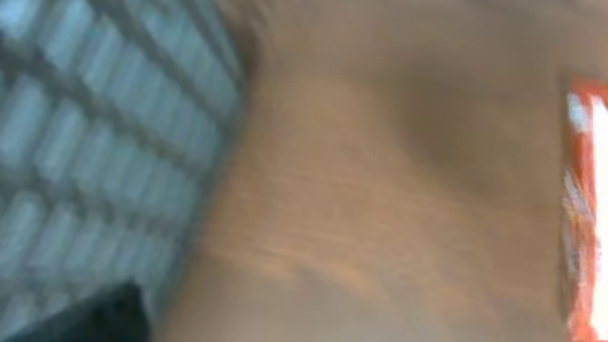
Operator: camera to the surface at (262, 290) longer than camera to the surface at (26, 339)? Answer yes or no.
Robot: yes
Operator: Quick one: depth of the surface at (119, 225) in centimeters? Number only.
Robot: 29.6
Operator: At what distance from the camera does the surface at (408, 121) appear in centimeters? Number only.
Robot: 38.3
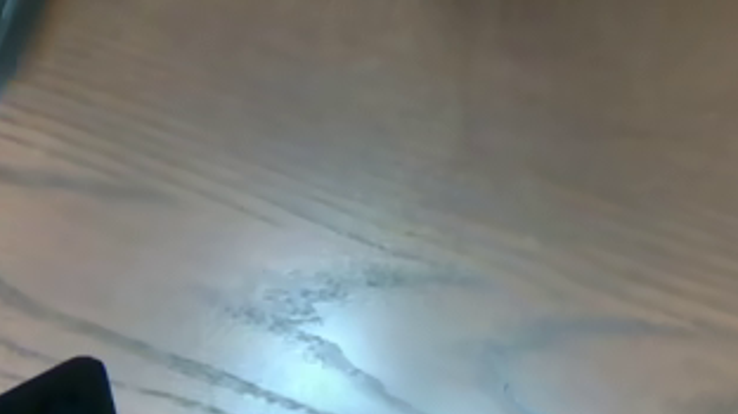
Operator: Quick one: depth of the surface at (547, 105) in centimeters? Number only.
Robot: 33.7
Operator: At what distance from the camera does the surface at (273, 367) appear in centimeters? Number only.
Robot: 35.7
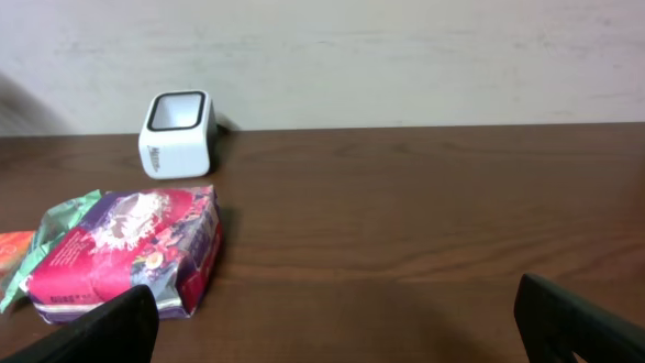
Operator: Quick one: depth of the surface at (547, 328) in centimeters? Number only.
Robot: 8.0
Operator: At what distance from the camera does the surface at (102, 232) appear in centimeters? Number only.
Robot: 29.9
